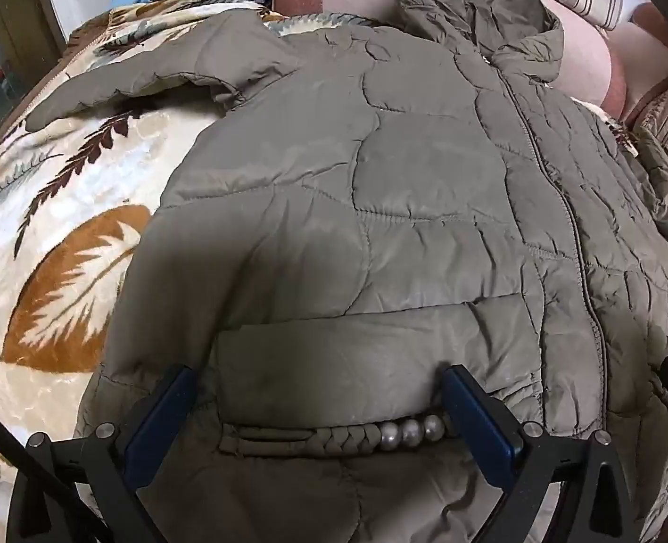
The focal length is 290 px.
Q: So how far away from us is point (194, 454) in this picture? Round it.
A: 8 cm
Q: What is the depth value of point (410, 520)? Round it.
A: 7 cm
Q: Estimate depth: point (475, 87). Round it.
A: 19 cm
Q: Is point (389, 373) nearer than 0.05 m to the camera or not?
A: No
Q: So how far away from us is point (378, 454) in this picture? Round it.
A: 9 cm
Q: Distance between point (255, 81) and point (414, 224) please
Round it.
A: 15 cm
